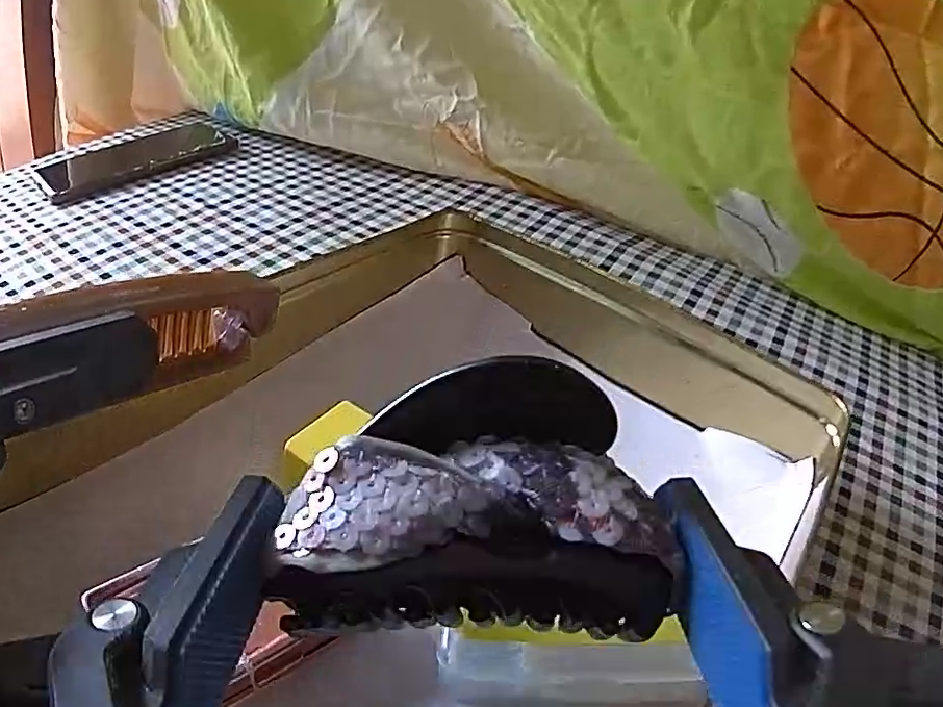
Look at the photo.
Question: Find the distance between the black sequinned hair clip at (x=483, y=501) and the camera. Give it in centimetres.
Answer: 9.7 centimeters

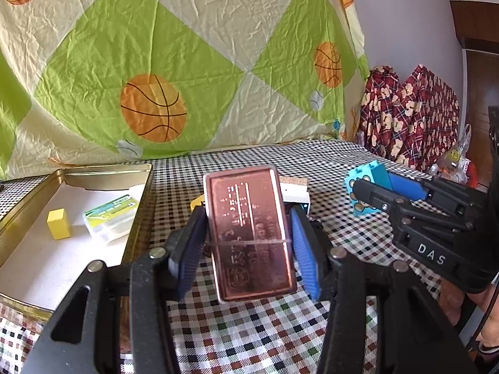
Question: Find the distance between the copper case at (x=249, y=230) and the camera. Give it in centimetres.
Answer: 10.6 centimeters

